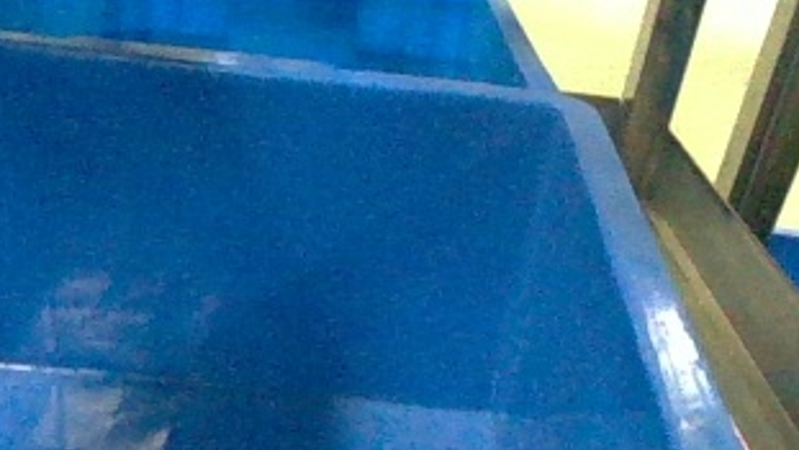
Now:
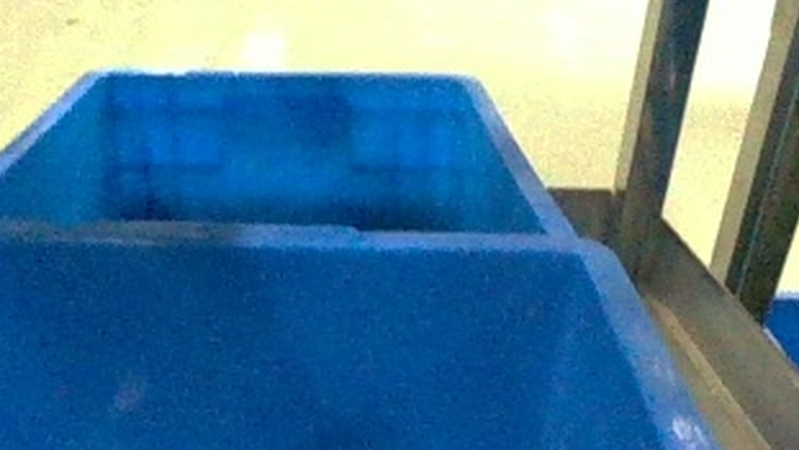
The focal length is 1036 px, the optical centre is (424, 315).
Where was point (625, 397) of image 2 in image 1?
[588, 235]
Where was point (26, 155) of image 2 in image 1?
out of view
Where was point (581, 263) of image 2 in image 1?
[562, 118]
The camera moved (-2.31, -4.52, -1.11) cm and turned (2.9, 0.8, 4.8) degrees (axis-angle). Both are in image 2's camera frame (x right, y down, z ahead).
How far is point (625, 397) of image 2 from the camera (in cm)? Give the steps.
In image 1: (588, 235)
Lens distortion: small
Corrected for the turn = (588, 235) rotated by (-2.9, -0.8, -4.8) degrees = (568, 275)
Shift in y = 275 - 397 = -122 px
Pixels from centre = 275 - 315 = -40 px
Depth = (focal length * move down - pixels from centre * move ahead) / shift = (1036 * (-4.52) - (-40) * (-1.11)) / (-122) = (-4682.72 - 44.4) / (-122) = -4727.12 / (-122) = 38.7 cm
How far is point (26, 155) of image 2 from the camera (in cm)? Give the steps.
In image 1: out of view, so can't triangulate
Estimated depth ≈ 65.0 cm
